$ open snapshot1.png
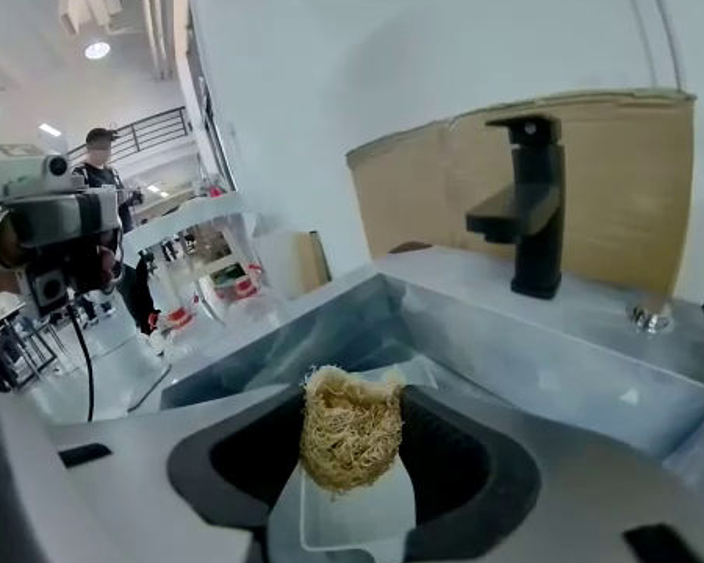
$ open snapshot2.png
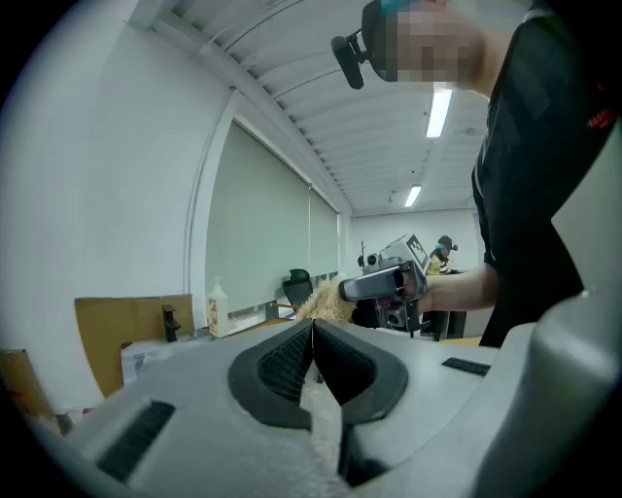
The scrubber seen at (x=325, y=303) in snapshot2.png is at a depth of 17 centimetres.
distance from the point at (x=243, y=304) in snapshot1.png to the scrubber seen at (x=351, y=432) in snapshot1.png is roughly 75 centimetres
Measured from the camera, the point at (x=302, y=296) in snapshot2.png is 159 centimetres away.
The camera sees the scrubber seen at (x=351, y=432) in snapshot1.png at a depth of 9 centimetres.
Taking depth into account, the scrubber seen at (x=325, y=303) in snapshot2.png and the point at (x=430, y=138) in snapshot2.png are 318 centimetres apart.
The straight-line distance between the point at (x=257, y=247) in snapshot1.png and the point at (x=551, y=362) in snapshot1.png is 109 centimetres.
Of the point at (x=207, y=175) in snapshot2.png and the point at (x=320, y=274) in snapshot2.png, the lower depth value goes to the point at (x=207, y=175) in snapshot2.png.
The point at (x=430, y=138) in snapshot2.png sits 171 centimetres from the camera.
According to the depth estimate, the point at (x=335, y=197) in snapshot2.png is 350 centimetres from the camera.
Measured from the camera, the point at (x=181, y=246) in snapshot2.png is 66 centimetres away.
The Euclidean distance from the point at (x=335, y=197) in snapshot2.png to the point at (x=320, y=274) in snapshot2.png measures 197 centimetres.
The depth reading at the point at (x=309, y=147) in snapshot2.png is 225 centimetres.
